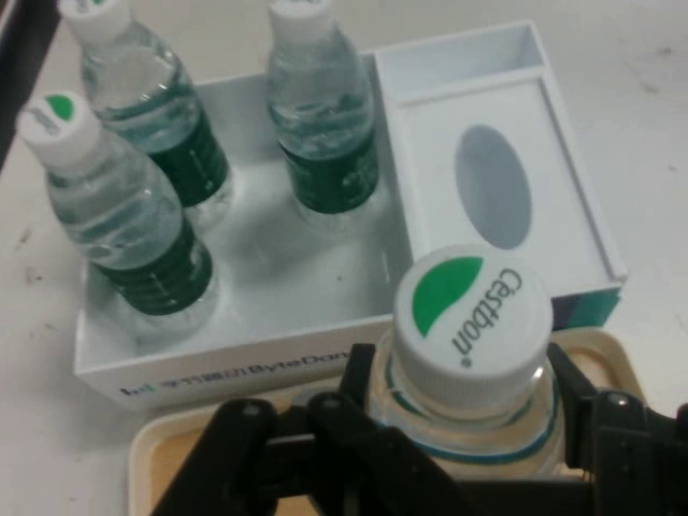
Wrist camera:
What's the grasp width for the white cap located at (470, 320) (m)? Roughly 0.032 meters.
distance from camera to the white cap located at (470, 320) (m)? Around 0.136 meters.
